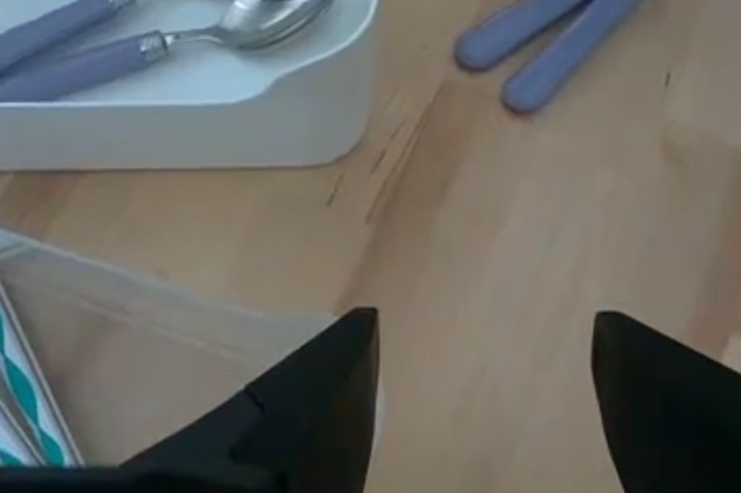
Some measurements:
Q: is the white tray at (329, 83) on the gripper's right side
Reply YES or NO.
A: NO.
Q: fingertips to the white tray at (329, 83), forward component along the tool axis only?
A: 0.110 meters.
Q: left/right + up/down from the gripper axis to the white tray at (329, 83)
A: Left by 0.043 meters, up by 0.029 meters.
